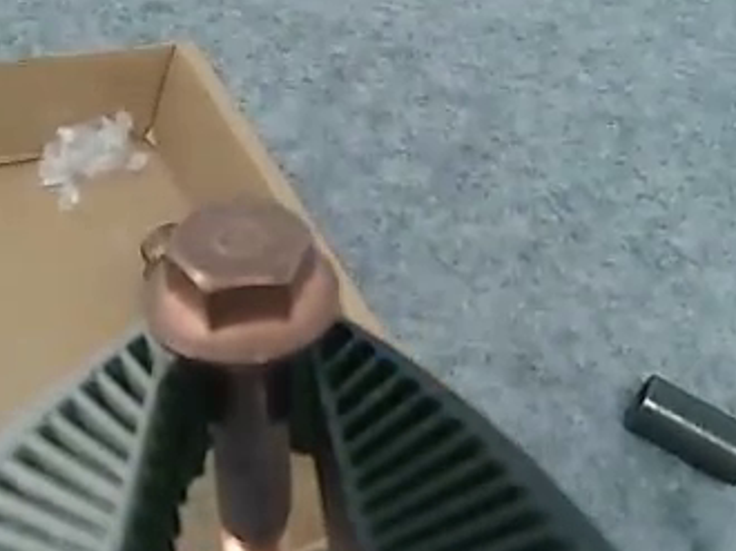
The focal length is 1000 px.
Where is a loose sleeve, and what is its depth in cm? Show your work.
Position in the image: (694, 431)
Opposite edges: (678, 457), (708, 403)
Span in the image = sqrt((708 - 678)**2 + (457 - 403)**2) = 62 px
True span ~ 1.8 cm
Distance from the camera = focal length * true span / span in the image = 1000 * 1.8 / 62 = 29.0 cm
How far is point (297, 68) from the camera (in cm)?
37.6
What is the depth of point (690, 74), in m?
0.431
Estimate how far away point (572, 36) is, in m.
0.431
